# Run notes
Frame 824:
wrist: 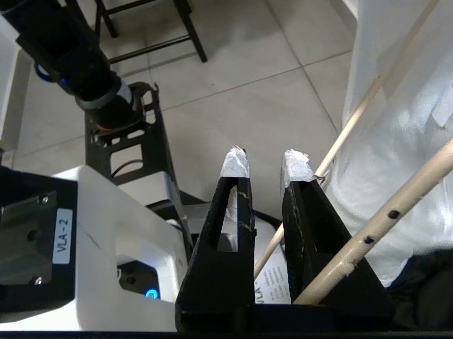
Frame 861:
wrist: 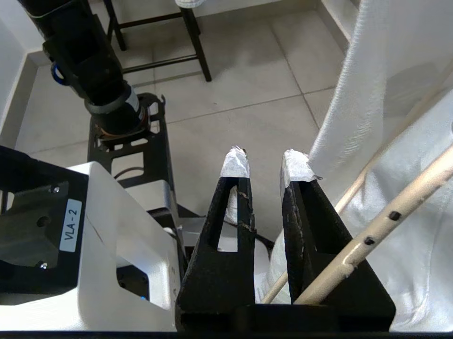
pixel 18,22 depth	1.48 metres
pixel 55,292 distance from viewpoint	0.20 metres
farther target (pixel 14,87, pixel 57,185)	Pixel 14,87
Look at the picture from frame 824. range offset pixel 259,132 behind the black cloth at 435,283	0.64 metres
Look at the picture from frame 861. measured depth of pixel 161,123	0.61 metres
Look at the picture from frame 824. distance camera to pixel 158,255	0.41 metres
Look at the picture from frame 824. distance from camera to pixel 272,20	1.41 metres
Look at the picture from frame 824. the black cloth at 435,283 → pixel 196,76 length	1.14 metres
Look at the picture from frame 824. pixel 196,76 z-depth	1.33 metres
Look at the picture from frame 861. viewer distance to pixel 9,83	1.44 metres
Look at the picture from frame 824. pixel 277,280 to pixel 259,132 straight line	0.62 metres
